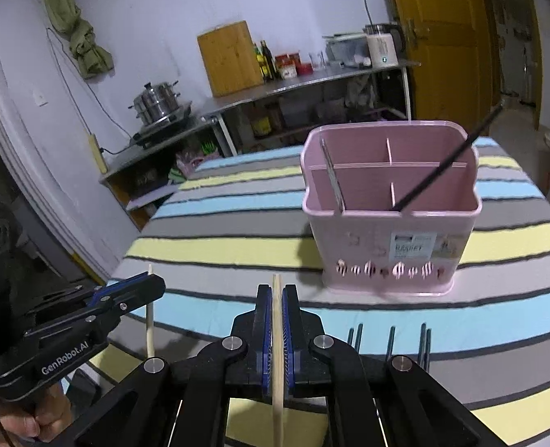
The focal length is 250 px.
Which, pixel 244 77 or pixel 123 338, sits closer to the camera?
pixel 123 338

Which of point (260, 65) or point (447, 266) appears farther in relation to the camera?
point (260, 65)

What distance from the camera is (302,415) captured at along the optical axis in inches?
6.67

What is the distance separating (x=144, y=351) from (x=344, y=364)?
0.298m

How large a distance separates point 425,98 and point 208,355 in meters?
1.701

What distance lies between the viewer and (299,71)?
1.284 m

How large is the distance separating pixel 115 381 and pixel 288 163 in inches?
19.42

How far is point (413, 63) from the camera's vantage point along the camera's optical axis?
99.1cm

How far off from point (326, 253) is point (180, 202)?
0.374 m

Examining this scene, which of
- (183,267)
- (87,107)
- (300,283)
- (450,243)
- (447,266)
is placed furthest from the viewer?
(87,107)

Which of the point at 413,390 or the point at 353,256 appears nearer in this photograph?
the point at 413,390

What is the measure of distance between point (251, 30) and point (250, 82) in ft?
1.177

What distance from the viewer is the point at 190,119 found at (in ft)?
4.021

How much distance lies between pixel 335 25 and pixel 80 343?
179.2 centimetres

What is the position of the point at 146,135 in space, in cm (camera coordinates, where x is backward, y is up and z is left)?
(-110.6, 45.1, 64.9)

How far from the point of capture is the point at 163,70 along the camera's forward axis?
1266 millimetres

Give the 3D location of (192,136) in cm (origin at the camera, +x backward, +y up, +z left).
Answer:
(-119.5, 44.9, 42.2)

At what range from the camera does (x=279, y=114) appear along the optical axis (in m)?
1.443

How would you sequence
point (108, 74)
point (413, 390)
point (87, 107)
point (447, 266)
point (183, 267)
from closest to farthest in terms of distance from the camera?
point (413, 390), point (447, 266), point (183, 267), point (87, 107), point (108, 74)

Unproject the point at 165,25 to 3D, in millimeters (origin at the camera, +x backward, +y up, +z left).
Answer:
(-1085, 1228, 671)

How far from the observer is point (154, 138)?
3.723ft

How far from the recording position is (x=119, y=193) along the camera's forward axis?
4.156 ft

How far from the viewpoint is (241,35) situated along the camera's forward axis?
1168 millimetres
